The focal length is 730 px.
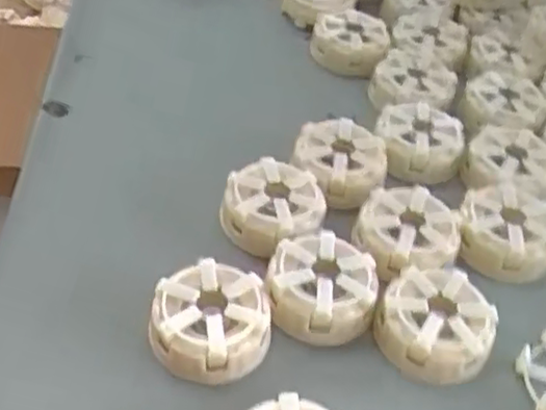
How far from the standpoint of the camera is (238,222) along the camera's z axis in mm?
426

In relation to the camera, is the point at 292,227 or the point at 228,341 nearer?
the point at 228,341

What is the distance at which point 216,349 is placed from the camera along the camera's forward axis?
1.172ft

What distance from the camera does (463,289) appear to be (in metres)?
0.399

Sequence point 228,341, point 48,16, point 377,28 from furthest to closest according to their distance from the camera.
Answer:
1. point 48,16
2. point 377,28
3. point 228,341

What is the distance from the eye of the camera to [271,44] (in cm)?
54.3

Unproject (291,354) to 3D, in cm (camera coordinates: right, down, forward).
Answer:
(1.0, 8.0, 39.1)

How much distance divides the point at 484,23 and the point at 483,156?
165mm

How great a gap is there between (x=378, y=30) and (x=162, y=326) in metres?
0.295

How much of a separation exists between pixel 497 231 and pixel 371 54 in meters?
0.187

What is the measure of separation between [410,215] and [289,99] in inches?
8.07

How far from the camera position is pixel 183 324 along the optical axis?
36.5 centimetres

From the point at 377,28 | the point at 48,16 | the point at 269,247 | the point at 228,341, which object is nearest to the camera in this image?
the point at 228,341

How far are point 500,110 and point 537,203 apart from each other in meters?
0.090

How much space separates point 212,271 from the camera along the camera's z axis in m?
0.392

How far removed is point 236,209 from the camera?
42.1 centimetres

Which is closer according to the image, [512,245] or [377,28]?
[512,245]

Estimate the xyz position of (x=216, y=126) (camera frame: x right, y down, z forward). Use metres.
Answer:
(-0.057, -0.080, 0.743)

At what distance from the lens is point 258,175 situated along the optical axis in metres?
0.437

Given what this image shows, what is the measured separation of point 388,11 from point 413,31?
44 millimetres

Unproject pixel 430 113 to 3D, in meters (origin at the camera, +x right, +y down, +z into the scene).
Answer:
(0.107, -0.062, 0.498)

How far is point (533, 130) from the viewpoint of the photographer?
497 millimetres
